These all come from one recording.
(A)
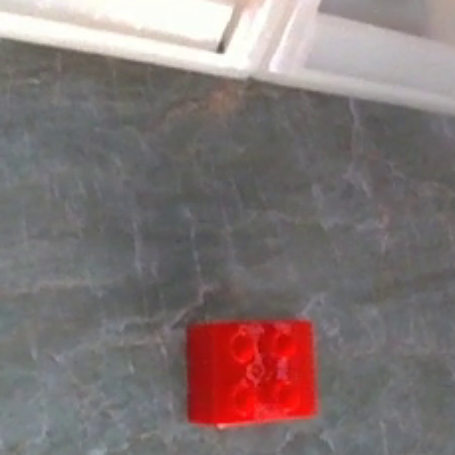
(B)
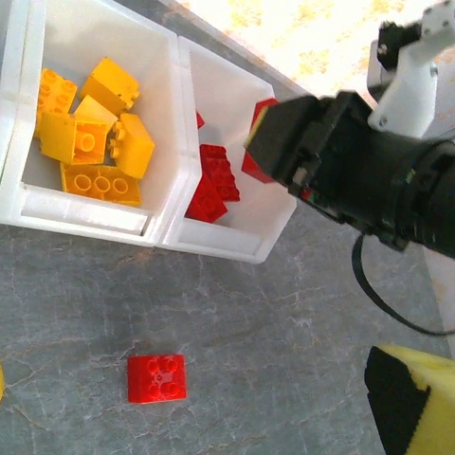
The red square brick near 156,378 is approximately forty-three millimetres in width.
